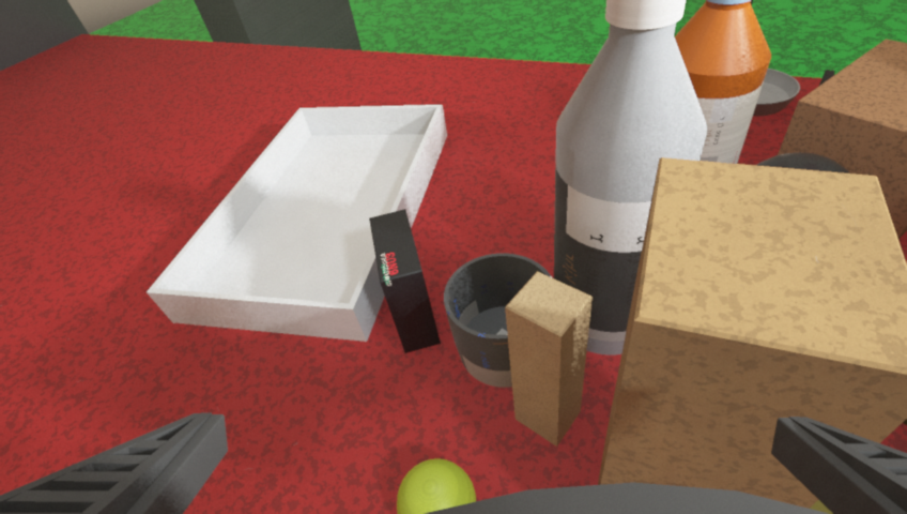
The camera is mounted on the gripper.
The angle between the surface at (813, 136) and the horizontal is 90°.
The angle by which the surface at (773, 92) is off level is 0°.
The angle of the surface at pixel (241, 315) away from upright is 0°.
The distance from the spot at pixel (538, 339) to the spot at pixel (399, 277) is 101 millimetres.
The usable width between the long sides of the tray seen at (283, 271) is 157 millimetres.
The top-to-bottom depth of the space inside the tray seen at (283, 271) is 32 millimetres.
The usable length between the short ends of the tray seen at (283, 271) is 265 millimetres.
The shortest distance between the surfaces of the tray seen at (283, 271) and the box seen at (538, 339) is 120 millimetres.
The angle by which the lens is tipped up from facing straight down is 46°.
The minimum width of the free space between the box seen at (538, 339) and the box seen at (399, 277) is 73 millimetres.
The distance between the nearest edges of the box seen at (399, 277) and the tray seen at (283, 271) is 5 millimetres.
